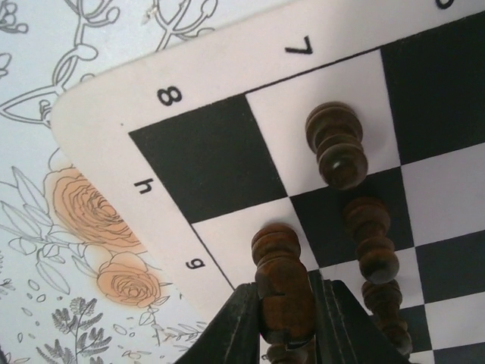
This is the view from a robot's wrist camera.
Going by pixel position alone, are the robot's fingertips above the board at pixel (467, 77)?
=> no
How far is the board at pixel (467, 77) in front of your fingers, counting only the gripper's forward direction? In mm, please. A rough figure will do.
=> 20 mm
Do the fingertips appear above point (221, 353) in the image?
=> yes
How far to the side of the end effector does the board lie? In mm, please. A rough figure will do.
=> 46 mm right
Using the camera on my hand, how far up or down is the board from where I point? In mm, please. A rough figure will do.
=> 60 mm up
